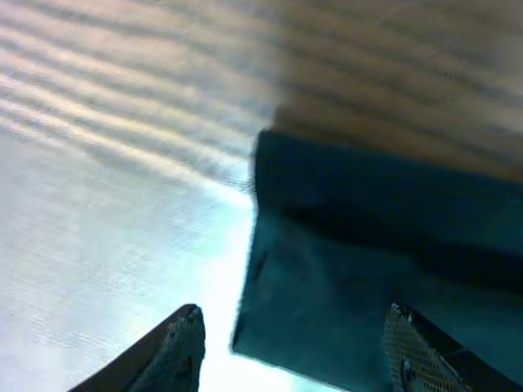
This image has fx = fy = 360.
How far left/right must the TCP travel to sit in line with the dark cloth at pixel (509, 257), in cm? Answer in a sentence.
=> The side offset from the fingertips to the dark cloth at pixel (509, 257) works out to 8.0 cm right.
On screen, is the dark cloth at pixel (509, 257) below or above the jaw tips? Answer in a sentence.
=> The dark cloth at pixel (509, 257) appears above the jaw tips in the image.
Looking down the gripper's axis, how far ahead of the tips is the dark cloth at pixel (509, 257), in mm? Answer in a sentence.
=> The forward offset of the dark cloth at pixel (509, 257) from the gripper's fingertips along the tool axis is 37 mm.
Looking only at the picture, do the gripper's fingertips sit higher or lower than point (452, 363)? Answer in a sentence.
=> In the picture, the gripper's fingertips appear higher than point (452, 363).
